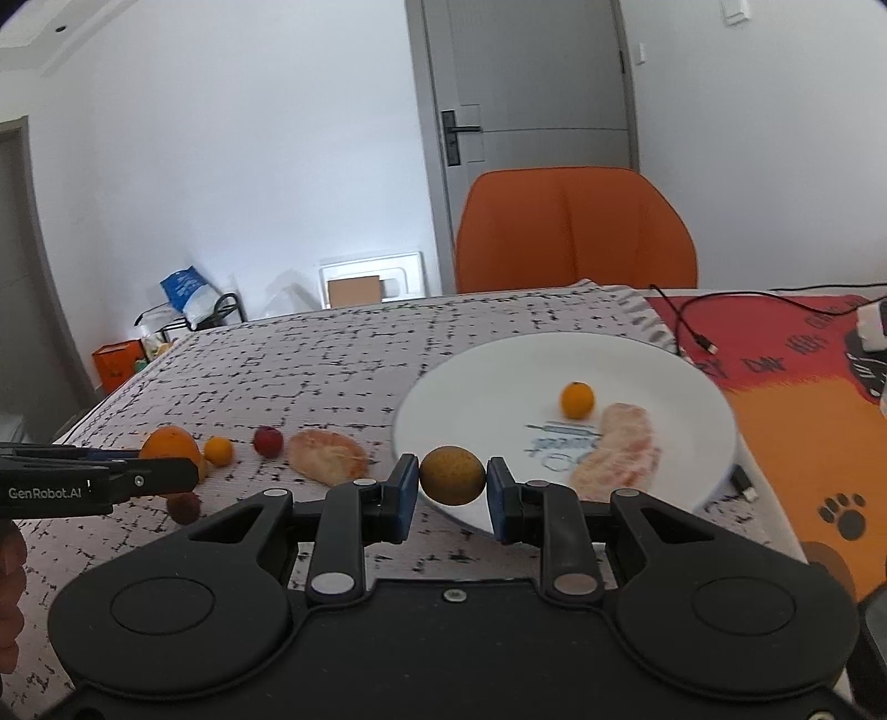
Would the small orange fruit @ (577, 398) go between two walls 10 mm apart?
No.
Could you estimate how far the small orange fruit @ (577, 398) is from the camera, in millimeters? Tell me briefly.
Seen from the camera, the small orange fruit @ (577, 398) lies at a depth of 275 mm.
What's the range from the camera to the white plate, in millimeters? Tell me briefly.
The range from the camera to the white plate is 300 mm.
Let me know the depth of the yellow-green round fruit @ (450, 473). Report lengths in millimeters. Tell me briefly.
The yellow-green round fruit @ (450, 473) sits 124 mm from the camera.
